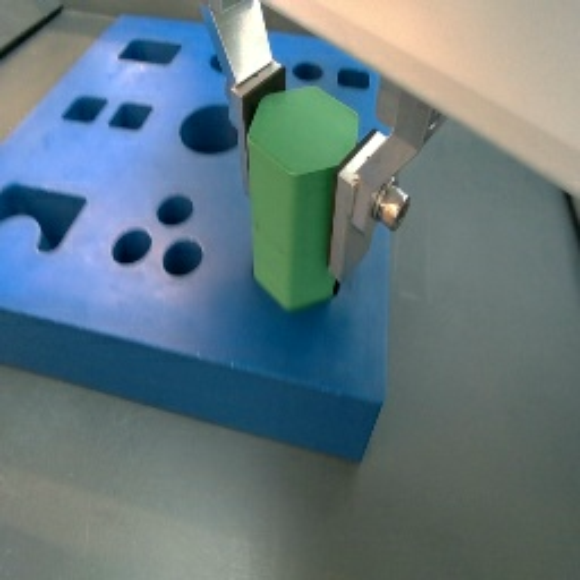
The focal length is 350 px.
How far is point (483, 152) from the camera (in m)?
0.301
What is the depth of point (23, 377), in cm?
19.4
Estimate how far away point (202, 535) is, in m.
0.159
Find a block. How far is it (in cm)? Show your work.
Position in the image: (300, 139)
Edge pixels: (249, 190), (332, 203)
Apparent span = √((332 - 249)² + (203 - 190)²) = 84 px
Physical span ≈ 3.1 cm
Distance from the camera = focal length × physical span / apparent span = 350 × 3.1 / 84 = 12.9 cm
